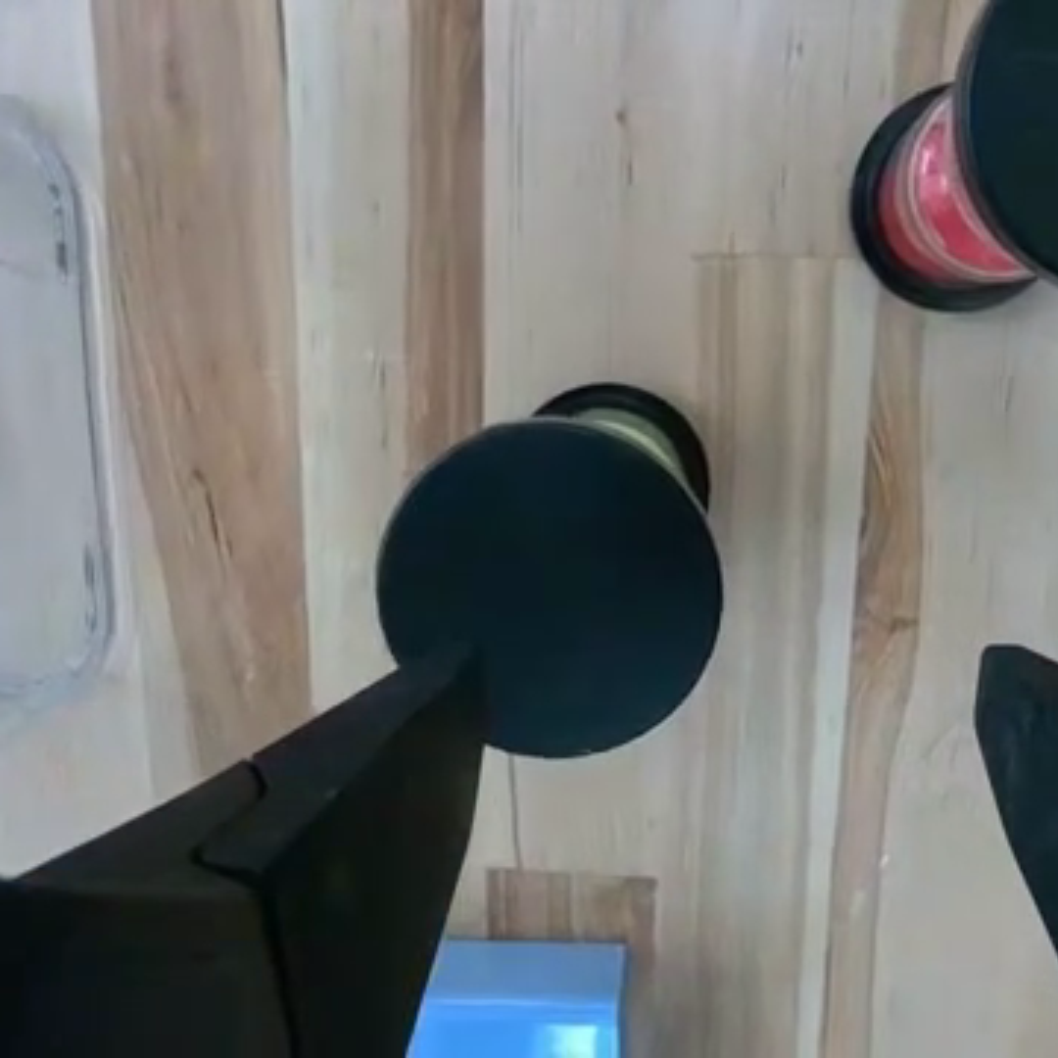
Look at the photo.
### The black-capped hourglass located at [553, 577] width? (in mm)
Just about 46 mm.

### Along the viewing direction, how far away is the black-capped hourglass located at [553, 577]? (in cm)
About 12.6 cm.

